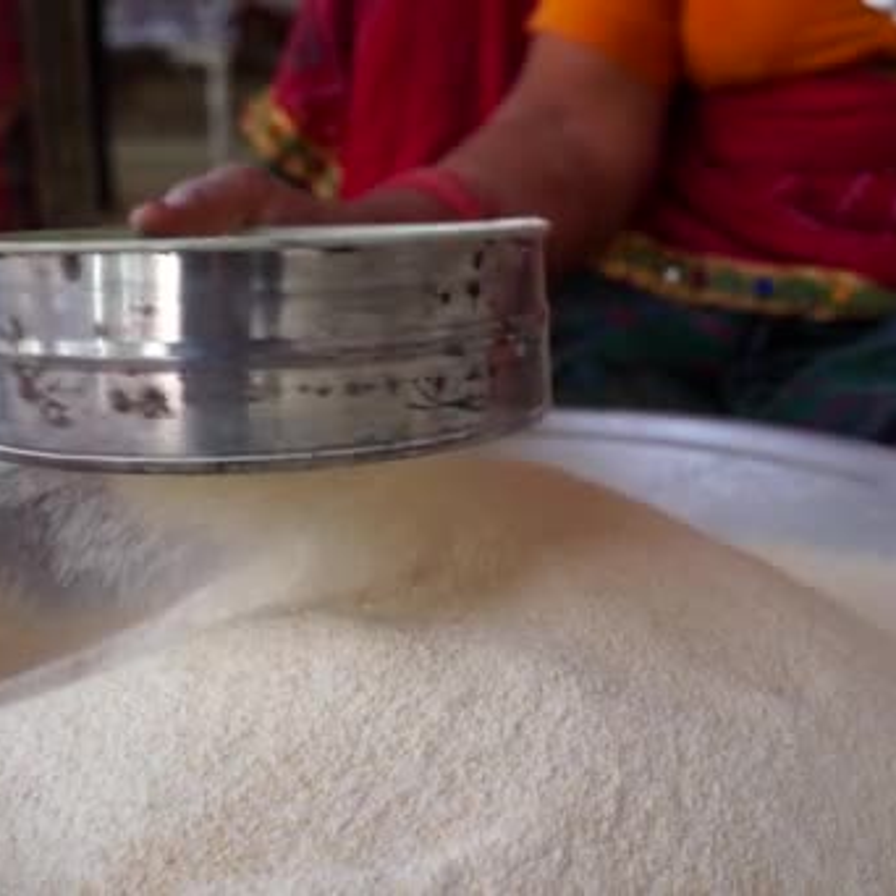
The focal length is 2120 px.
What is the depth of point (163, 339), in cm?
67.6
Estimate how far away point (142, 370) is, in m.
0.679
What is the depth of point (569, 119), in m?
1.095
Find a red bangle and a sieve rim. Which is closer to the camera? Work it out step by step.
Red bangle: pixel (444, 192), depth: about 99.1 cm
Sieve rim: pixel (244, 239), depth: about 68.2 cm
Comparison: 68.2 < 99.1
Answer: sieve rim
